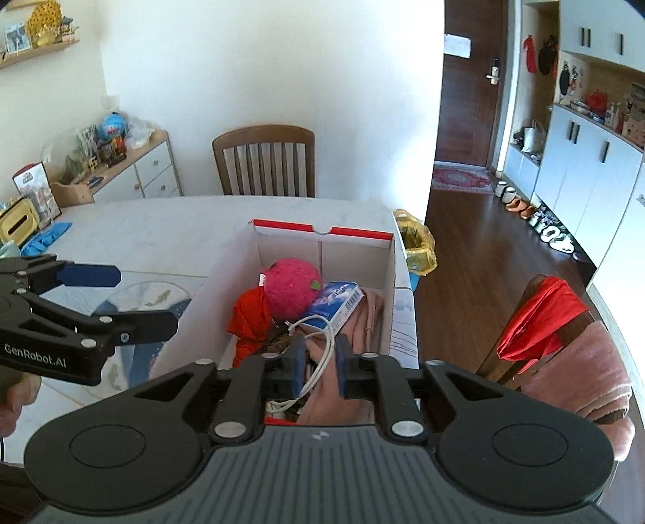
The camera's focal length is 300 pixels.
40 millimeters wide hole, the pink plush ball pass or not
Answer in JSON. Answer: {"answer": false}
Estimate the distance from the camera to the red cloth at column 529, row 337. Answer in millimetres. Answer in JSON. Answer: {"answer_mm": 440}
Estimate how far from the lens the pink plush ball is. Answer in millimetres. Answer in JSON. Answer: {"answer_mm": 369}
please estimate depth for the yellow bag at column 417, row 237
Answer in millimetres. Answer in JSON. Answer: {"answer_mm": 1371}
